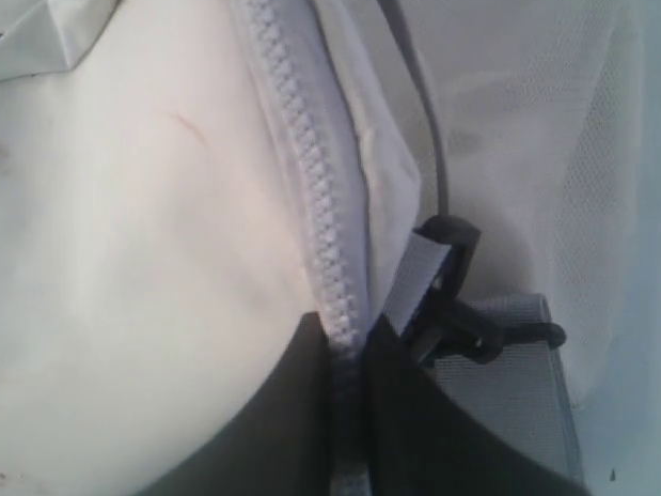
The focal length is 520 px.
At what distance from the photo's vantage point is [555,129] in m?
0.225

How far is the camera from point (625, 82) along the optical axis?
0.218 meters

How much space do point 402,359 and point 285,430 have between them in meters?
0.028

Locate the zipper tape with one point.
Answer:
[316, 206]

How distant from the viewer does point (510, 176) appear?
225 mm

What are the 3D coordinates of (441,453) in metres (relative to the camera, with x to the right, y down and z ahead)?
(0.014, 0.026, 0.067)

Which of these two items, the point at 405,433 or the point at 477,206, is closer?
the point at 405,433

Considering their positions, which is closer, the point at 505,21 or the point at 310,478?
the point at 310,478

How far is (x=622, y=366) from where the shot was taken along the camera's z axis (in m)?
0.220

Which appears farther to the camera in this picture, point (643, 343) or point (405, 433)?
point (643, 343)

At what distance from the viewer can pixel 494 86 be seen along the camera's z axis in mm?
229

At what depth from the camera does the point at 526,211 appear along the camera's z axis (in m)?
0.225

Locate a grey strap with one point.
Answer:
(518, 400)

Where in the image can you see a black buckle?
(451, 313)

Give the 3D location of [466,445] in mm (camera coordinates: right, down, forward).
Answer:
(17, 25, 69)

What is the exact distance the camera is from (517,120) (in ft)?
0.745

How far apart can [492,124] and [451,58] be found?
3.6cm

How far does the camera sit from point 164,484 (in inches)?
2.47

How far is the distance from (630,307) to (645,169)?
0.186ft

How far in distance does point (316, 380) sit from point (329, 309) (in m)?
0.015
